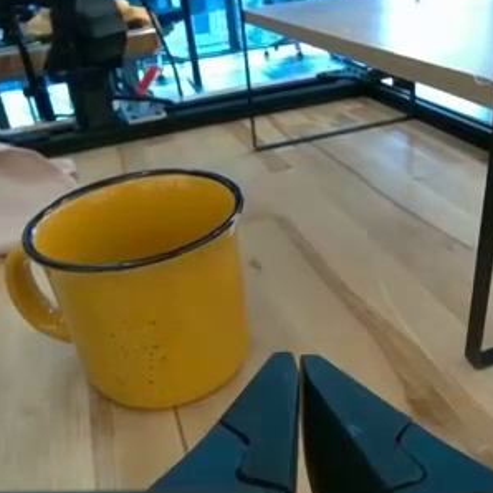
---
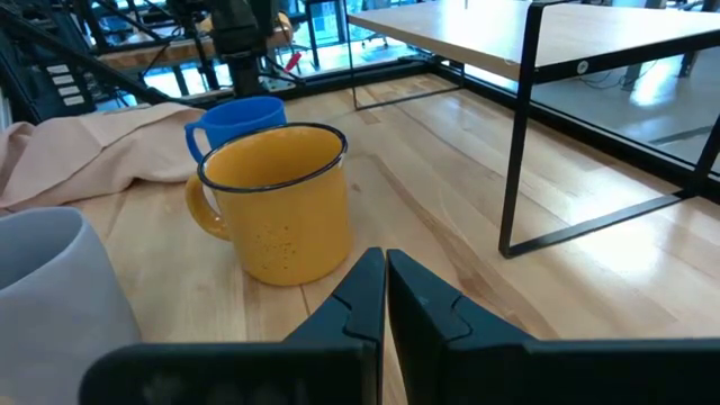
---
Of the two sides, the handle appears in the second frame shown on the left.
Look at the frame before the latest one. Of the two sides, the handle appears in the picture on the left.
